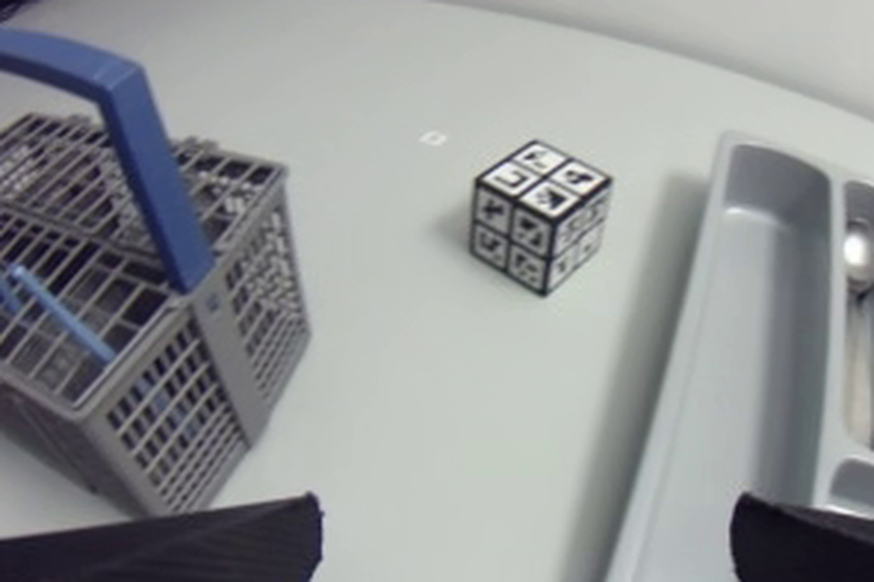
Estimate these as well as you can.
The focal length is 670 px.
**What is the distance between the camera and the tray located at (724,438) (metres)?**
around 0.354 m

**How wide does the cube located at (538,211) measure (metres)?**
around 0.087 m

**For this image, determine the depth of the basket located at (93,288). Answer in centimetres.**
around 24.0 cm

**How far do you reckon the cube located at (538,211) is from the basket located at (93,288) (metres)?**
around 0.235 m

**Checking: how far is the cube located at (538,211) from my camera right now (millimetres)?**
around 370 mm

